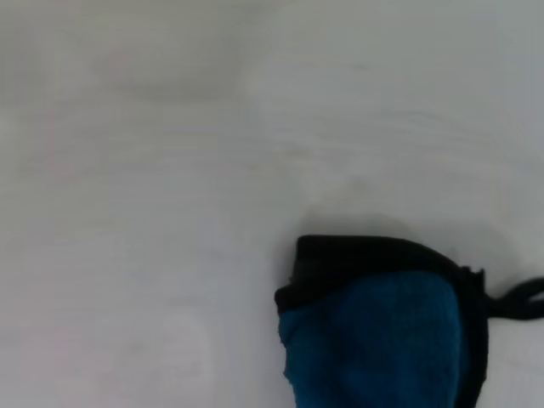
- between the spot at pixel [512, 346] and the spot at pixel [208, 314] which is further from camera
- The spot at pixel [512, 346]
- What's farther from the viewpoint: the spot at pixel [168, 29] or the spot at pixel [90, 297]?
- The spot at pixel [168, 29]
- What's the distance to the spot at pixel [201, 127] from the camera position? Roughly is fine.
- About 0.22 m
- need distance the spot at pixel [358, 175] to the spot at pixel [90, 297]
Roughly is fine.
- About 0.12 m
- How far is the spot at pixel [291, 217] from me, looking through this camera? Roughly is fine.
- About 0.22 m
